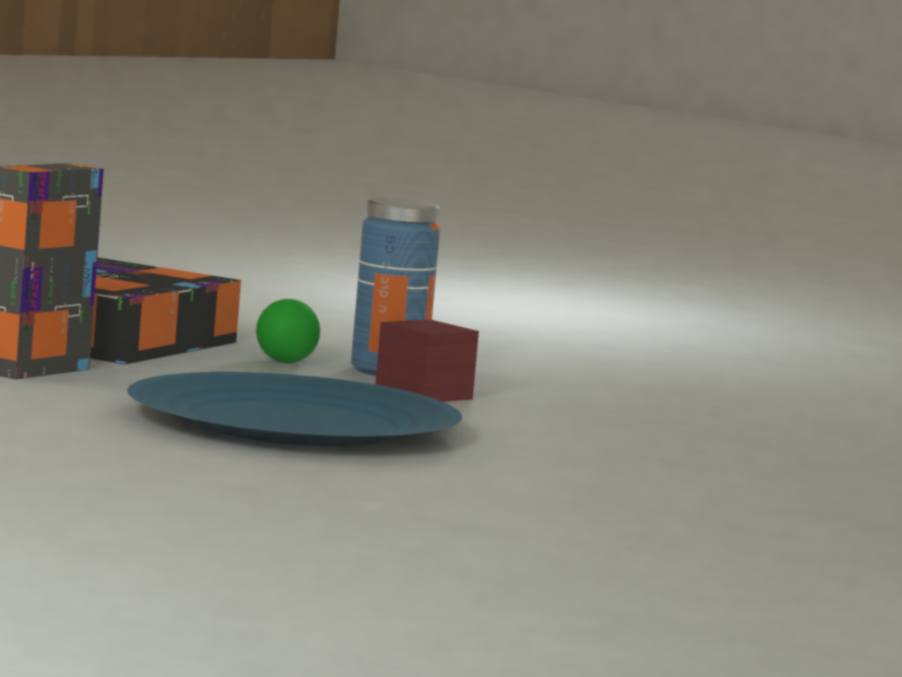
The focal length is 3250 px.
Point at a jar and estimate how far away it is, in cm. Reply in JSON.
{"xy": [394, 271], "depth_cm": 281.1}
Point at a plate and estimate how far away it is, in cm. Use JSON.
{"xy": [294, 407], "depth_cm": 261.8}
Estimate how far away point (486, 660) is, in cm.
187.5
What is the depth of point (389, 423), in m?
2.582
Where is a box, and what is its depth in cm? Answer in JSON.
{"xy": [48, 267], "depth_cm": 266.6}
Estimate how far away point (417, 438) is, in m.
2.554
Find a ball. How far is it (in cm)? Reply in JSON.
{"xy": [288, 331], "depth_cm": 282.7}
